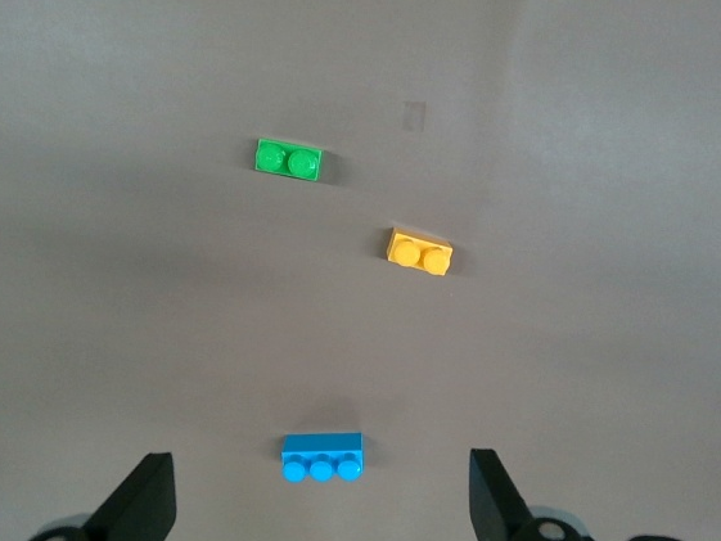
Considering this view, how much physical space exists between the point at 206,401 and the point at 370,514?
0.26 meters

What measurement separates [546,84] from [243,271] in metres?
0.38

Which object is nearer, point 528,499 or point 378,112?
point 378,112

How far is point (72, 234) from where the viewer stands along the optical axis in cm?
55.1

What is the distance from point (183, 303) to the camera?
0.57 meters

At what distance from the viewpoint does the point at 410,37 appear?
50.3 centimetres

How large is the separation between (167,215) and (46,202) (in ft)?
0.44

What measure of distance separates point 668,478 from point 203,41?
760 millimetres

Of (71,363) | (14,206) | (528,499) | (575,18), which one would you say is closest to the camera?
(575,18)

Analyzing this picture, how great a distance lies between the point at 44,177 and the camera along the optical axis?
21.08 inches

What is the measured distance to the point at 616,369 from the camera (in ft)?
1.96

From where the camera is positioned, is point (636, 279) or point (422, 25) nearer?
point (422, 25)

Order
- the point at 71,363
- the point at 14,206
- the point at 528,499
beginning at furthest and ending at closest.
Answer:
the point at 528,499, the point at 71,363, the point at 14,206

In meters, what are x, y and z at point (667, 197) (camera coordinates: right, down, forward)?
(0.337, -0.080, 0.546)

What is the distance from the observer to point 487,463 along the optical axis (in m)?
0.14

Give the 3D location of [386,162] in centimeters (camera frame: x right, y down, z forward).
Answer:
(2.7, -11.6, 53.5)

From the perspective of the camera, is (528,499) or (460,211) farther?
(528,499)

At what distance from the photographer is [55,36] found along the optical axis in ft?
1.64

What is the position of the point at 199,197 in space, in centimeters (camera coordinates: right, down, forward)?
(-17.6, -8.0, 54.2)

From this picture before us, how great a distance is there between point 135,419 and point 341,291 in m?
0.30

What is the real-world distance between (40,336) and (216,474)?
10.73 inches

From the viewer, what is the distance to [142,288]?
568mm

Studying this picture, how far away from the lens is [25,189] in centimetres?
53.8
